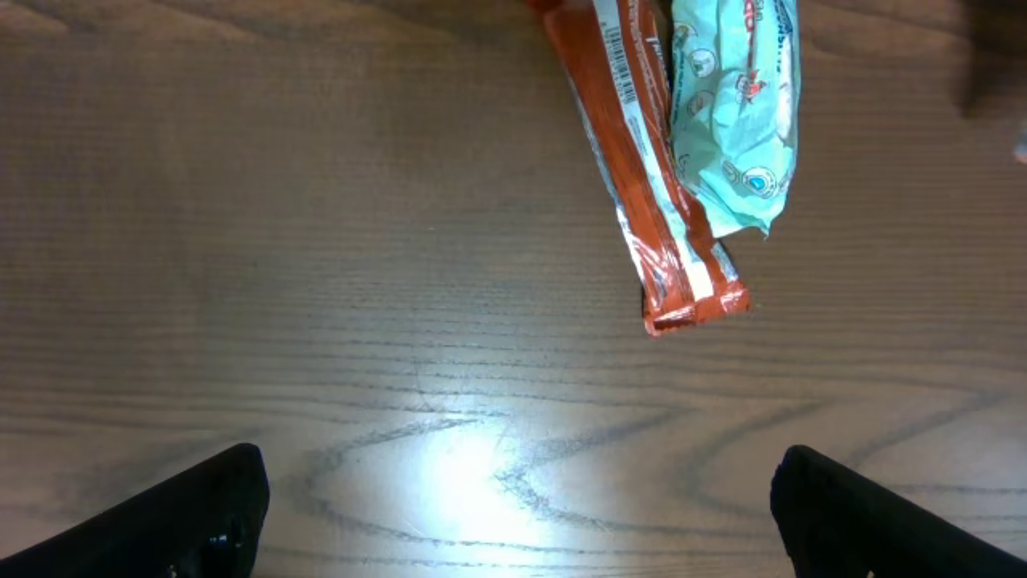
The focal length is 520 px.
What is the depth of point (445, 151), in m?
0.241
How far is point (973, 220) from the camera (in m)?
0.280
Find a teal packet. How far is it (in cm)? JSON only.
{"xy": [735, 34], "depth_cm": 20.4}
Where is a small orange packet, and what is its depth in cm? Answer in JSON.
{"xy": [604, 31], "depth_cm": 21.3}
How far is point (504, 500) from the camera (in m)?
0.281
